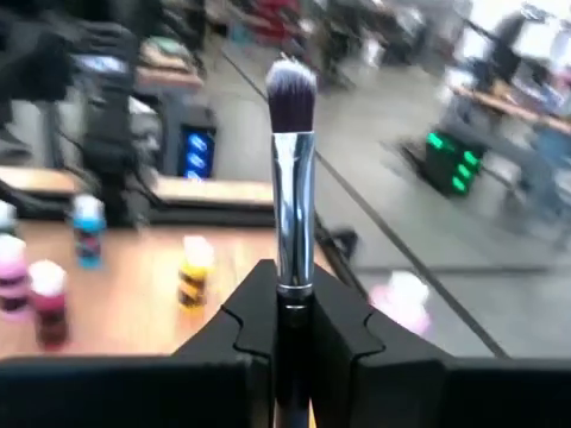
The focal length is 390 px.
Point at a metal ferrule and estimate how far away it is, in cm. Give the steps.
Pixel: (293, 148)
Opposite edges: (293, 133), (293, 302)
Apparent size = 302 − 133 = 169 px
True size ≈ 3.6 cm
Depth = focal length × true size ÷ apparent size = 390 × 3.6 ÷ 169 = 8.3 cm
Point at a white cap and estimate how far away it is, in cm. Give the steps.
Pixel: (46, 272)
Opposite edges: (47, 260), (47, 296)
Apparent size = 296 − 260 = 36 px
True size ≈ 3.5 cm
Depth = focal length × true size ÷ apparent size = 390 × 3.5 ÷ 36 = 37.9 cm
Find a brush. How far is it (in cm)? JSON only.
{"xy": [290, 82], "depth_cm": 7.7}
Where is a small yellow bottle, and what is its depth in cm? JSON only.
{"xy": [198, 249], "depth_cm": 46.0}
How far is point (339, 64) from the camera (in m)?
5.677
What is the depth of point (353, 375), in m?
0.062
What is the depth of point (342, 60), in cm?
565.2
